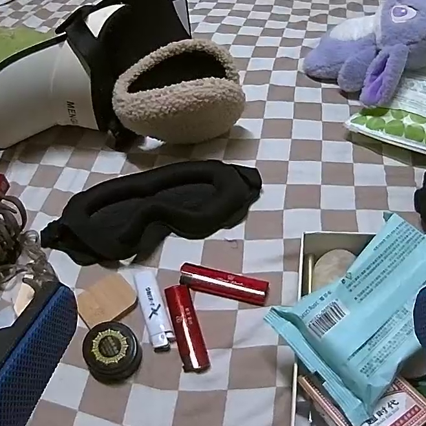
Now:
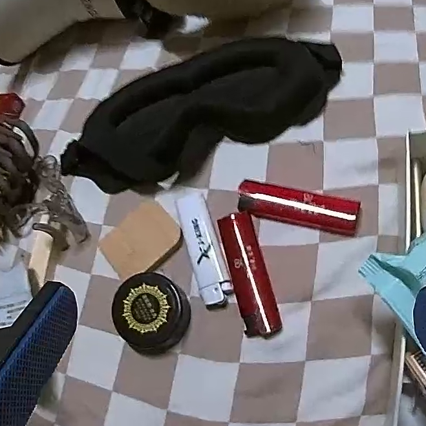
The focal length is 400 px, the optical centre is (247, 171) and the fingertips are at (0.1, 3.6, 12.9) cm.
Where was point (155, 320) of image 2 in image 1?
[117, 355]
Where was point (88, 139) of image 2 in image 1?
[67, 222]
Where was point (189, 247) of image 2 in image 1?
[143, 307]
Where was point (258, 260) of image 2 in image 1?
[193, 318]
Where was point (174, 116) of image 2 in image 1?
[135, 213]
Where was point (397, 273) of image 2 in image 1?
[288, 317]
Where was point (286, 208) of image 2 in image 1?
[214, 284]
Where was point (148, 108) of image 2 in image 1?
[114, 205]
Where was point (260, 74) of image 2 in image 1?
[201, 188]
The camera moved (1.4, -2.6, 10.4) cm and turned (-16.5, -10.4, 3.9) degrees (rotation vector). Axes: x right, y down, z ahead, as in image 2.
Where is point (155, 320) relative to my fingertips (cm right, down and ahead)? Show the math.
In image 1: (117, 355)
Lens distortion: too large to triangulate
Estimated depth ≈ 22.2 cm
Right of the camera ≈ -5.5 cm
Down from the camera ≈ 8.9 cm
From the fingertips = (right, down, depth) - fingertips = (-5.5, 8.9, 22.2) - (0.1, 3.6, 12.9) = (-5.6, 5.3, 9.3) cm
Is that point where the fingertips would close? no
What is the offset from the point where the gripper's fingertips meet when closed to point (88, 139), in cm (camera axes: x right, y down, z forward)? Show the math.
In image 1: (67, 222)
Lens distortion: too large to triangulate
Estimated depth ≈ 28.1 cm
Right of the camera ≈ -11.9 cm
Down from the camera ≈ -2.4 cm
From the fingertips = (right, down, depth) - fingertips = (-11.9, -2.4, 28.1) - (0.1, 3.6, 12.9) = (-12.0, -6.0, 15.2) cm
Is that point where the fingertips would close? no
